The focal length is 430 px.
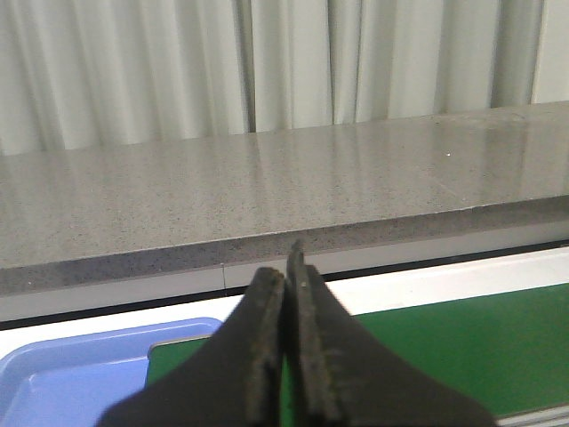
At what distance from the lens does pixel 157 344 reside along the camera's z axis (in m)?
0.453

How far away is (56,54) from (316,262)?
0.812 meters

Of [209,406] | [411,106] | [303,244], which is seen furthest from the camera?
[411,106]

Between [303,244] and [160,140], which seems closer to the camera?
[303,244]

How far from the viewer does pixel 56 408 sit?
1.534 ft

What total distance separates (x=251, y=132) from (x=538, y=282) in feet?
2.561

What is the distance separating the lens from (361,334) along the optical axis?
0.268 feet

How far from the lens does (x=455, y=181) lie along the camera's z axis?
0.729 m

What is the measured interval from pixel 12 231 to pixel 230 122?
2.002ft

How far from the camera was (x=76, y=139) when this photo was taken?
1.111 m

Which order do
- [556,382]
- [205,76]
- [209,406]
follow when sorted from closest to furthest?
[209,406] → [556,382] → [205,76]

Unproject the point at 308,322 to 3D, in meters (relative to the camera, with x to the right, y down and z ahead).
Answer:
(0.005, 0.026, 0.087)

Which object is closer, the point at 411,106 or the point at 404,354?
the point at 404,354

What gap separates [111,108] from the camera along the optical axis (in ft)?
3.608

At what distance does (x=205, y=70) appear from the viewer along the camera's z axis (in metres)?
1.114

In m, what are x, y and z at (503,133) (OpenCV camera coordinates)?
(0.481, -0.132, 0.968)

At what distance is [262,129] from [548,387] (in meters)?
0.926

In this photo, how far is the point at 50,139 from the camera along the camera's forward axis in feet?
3.702

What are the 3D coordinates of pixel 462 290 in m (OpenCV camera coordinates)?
(0.245, 0.133, 0.606)

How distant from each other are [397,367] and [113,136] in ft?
3.845

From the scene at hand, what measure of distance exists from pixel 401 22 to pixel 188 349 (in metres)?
1.018

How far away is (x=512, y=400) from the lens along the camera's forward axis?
35.7 centimetres
